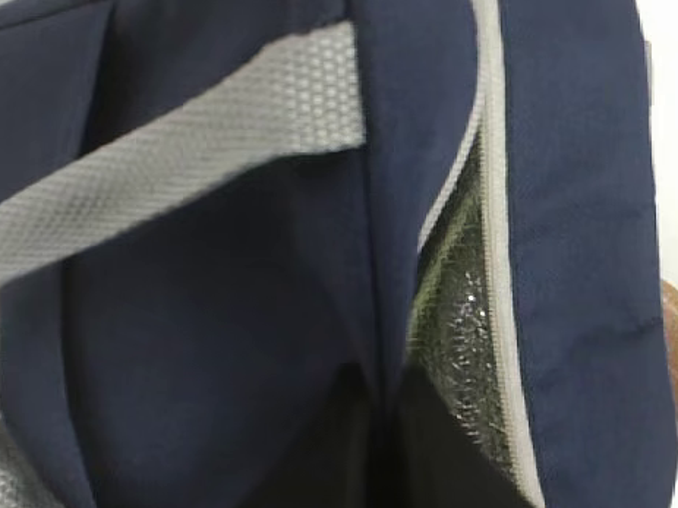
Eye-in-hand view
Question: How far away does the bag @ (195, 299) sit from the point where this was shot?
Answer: 0.146 m

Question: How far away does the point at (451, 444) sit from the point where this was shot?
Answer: 0.091 m

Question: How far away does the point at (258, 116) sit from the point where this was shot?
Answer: 0.108 m

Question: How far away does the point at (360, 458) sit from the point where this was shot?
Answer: 0.088 m

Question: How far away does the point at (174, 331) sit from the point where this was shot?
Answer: 0.149 m

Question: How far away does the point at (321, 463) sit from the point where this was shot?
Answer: 0.085 m

